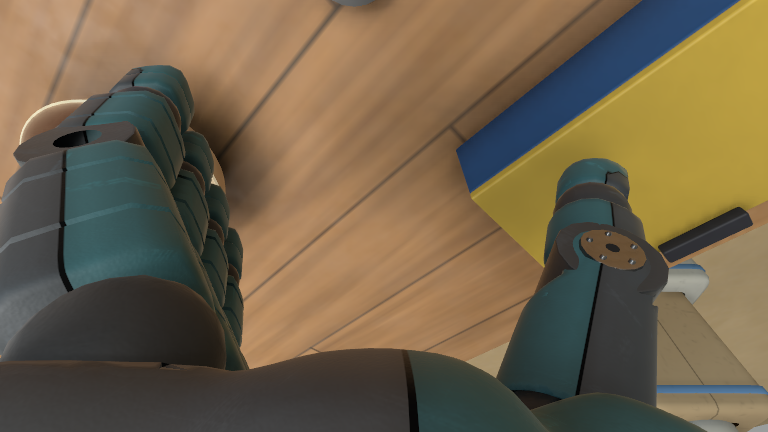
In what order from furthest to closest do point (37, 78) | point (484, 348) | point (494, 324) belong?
point (484, 348)
point (494, 324)
point (37, 78)

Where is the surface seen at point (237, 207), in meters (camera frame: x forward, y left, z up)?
(0.369, 0.153, 0.009)

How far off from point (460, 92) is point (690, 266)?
644mm

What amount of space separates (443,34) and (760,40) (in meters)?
0.183

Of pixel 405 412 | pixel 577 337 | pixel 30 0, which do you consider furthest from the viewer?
pixel 30 0

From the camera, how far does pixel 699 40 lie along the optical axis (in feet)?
0.646

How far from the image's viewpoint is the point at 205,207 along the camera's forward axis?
13.8cm

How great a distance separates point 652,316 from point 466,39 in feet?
0.773

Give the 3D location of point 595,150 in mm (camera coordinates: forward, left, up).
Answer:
(240, -143, 44)

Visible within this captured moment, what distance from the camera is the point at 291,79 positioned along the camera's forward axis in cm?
28.7

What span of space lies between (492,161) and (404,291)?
9.24 inches

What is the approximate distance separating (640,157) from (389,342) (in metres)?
0.401

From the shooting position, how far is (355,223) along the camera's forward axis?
15.04 inches

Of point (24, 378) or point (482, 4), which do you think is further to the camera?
point (482, 4)

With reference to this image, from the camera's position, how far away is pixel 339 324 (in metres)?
0.498

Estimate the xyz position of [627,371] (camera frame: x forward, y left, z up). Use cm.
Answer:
(8.0, -5.5, -3.5)

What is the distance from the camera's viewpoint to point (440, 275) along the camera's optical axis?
43.4cm

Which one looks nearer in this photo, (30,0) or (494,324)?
(30,0)

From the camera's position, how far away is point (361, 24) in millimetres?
262

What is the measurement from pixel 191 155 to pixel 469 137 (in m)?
0.238

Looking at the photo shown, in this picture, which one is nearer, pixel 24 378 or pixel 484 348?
pixel 24 378

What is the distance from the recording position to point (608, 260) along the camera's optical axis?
105 mm

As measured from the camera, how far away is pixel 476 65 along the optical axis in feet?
0.918
